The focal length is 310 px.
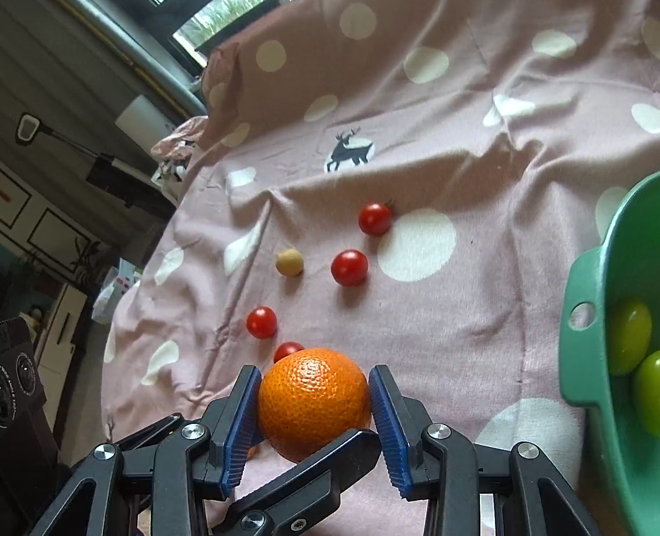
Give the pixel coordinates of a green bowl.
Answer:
(589, 351)

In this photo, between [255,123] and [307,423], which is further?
[255,123]

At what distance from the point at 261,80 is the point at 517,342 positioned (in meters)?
0.614

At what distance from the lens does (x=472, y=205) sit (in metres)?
0.232

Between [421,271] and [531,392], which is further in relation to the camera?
[421,271]

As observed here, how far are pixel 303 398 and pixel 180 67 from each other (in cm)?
150.4

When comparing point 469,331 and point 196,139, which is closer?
point 469,331

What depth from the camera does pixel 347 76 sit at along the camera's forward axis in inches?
17.97

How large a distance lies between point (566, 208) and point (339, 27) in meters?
0.476

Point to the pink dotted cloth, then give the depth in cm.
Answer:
(443, 331), 19.4 cm

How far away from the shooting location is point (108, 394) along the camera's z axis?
359 mm

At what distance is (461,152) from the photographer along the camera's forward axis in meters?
0.231

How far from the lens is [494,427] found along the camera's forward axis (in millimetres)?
133

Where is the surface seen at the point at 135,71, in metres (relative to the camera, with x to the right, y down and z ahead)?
(-0.738, -0.791, 0.853)

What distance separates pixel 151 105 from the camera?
3.061 feet

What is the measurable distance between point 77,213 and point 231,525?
2410mm

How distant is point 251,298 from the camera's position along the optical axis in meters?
0.289

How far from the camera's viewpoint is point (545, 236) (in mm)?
163

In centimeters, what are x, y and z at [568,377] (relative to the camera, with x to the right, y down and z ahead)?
(9.0, 3.8, 8.5)
